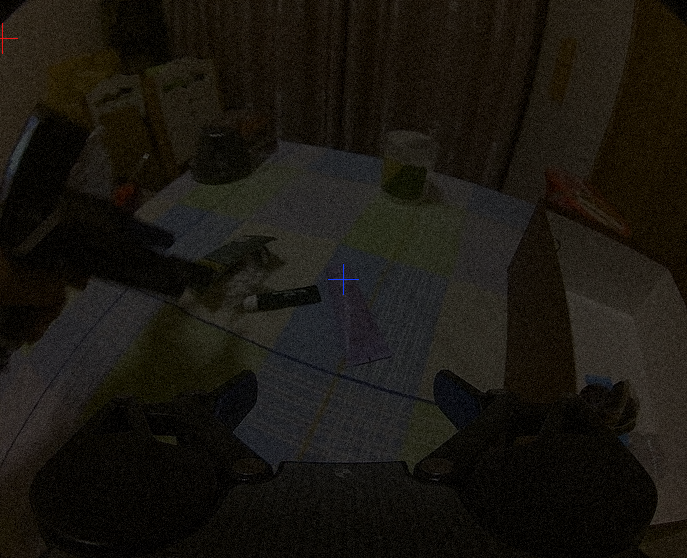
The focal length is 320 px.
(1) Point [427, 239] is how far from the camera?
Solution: The camera is 43 centimeters from point [427, 239].
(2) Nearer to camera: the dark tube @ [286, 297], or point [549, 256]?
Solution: Closer: point [549, 256]
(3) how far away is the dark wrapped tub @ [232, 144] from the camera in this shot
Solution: About 48 centimeters from the camera.
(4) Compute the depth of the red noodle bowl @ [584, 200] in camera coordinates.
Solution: 38 centimeters from the camera.
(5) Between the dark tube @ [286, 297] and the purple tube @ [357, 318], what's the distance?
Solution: Somewhere around 8 centimeters.
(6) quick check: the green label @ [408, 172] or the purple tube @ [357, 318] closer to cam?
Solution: The purple tube, it seems.
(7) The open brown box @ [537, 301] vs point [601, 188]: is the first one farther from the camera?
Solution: No
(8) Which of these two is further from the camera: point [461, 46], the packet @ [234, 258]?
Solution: point [461, 46]
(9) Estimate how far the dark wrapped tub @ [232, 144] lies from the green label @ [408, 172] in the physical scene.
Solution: It's about 30 centimeters.
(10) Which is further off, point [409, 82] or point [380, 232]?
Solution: Point [409, 82] is further away.
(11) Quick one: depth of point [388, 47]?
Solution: Looks like 105 centimeters.
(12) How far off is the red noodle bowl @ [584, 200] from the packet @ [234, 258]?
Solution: My estimate is 51 centimeters.
